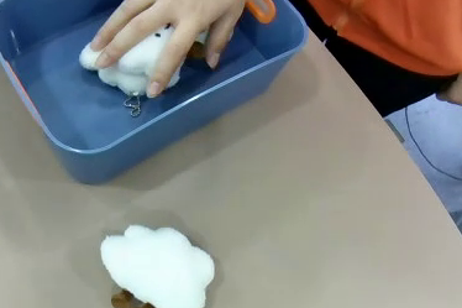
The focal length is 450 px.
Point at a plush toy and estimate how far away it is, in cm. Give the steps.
Position in the image: (163, 275)
Edge pixels: (114, 281), (213, 261)
Span in pixels = √((213 − 114)² + (281 − 261)²) = 101 px
True span ≈ 9.0 cm
Distance from the camera = focal length × true span / span in pixels = 450 × 9.0 / 101 = 40.1 cm
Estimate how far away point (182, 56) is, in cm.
39.0
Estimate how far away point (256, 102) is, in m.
0.49
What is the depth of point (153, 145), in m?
0.42
